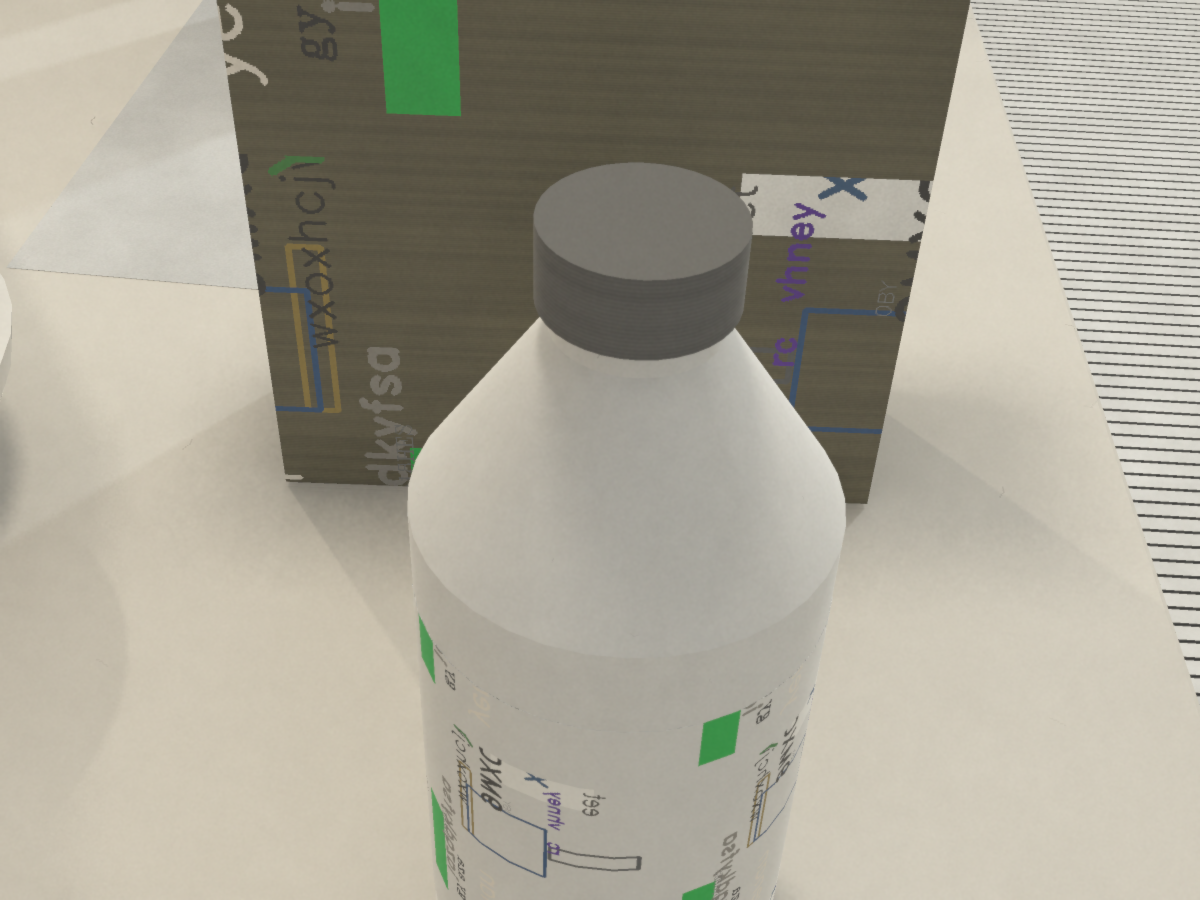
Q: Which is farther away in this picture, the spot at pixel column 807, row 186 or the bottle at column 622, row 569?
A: Farther: the spot at pixel column 807, row 186
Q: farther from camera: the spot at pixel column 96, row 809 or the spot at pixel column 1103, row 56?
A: The spot at pixel column 1103, row 56 lies farther out.
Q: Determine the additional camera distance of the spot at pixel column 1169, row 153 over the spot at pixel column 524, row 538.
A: I'd say 71.8 inches.
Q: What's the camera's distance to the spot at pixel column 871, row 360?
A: Somewhere near 14.7 inches.
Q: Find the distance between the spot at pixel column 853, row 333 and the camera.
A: Maybe 14.5 inches.
